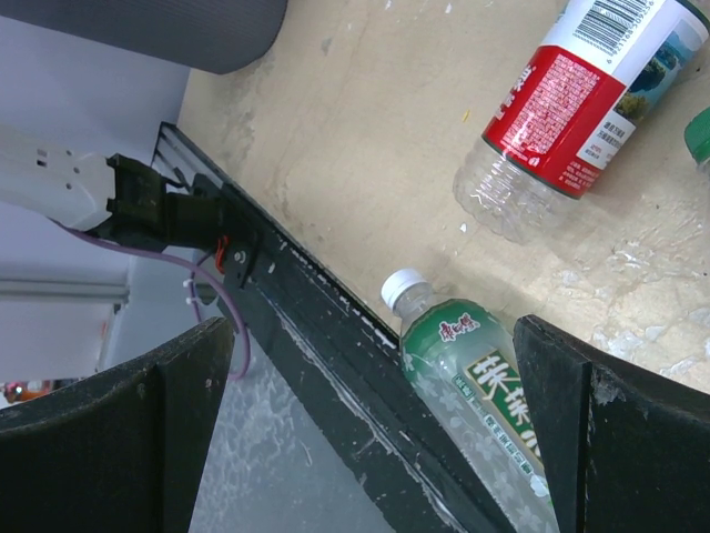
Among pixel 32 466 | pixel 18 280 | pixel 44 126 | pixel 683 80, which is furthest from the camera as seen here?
pixel 18 280

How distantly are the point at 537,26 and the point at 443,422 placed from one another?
0.246 m

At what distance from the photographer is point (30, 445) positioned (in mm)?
65

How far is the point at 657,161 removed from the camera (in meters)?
0.236

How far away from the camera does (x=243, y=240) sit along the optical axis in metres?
0.540

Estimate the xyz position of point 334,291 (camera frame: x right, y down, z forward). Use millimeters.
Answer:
(-18, 22, 426)

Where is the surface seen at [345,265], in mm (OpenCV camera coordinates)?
(-8, 0, 421)

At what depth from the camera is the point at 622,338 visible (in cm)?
24.3

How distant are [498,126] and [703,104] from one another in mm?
98

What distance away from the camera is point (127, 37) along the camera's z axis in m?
0.522

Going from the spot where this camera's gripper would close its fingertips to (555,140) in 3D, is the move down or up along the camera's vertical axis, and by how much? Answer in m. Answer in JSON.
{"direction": "up", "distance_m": 0.076}

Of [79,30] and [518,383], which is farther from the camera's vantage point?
[79,30]

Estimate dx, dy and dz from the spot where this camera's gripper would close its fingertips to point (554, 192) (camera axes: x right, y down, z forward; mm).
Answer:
(92, -54, 80)

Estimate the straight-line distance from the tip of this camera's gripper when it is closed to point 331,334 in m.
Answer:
0.278

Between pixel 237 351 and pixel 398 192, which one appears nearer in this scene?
pixel 398 192

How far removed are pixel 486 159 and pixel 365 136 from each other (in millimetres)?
189

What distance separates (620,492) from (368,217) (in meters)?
0.331

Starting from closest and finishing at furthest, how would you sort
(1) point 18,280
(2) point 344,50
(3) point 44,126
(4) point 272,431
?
(2) point 344,50 → (4) point 272,431 → (3) point 44,126 → (1) point 18,280

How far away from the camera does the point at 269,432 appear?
0.480m

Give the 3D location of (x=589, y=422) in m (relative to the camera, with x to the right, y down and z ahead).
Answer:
(0.048, 0.032, 0.095)

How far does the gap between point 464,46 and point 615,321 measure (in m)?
0.214

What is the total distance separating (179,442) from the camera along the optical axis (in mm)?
112

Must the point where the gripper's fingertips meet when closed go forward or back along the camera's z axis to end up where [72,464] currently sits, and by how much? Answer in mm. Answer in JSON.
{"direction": "back", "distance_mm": 76}

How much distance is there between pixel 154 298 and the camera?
756mm

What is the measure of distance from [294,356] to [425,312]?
21.4cm

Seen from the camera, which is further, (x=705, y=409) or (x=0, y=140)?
(x=0, y=140)

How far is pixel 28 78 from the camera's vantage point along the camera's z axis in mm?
662
